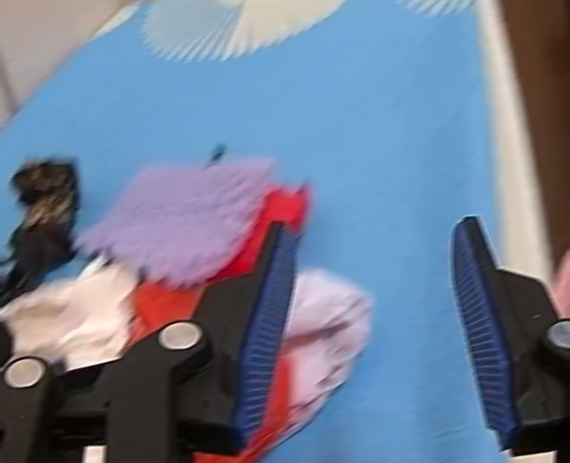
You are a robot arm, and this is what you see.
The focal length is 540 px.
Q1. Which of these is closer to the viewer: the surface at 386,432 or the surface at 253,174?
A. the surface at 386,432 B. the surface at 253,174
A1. A

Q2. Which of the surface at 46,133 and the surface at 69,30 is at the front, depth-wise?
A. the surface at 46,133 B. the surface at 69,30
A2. A

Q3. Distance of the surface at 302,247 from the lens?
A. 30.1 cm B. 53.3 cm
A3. A

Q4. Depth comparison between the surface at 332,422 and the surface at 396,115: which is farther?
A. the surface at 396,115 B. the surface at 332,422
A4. A

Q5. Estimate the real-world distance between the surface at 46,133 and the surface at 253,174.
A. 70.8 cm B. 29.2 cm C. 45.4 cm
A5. B

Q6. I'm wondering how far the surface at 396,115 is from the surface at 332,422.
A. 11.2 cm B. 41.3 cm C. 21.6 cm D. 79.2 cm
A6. C

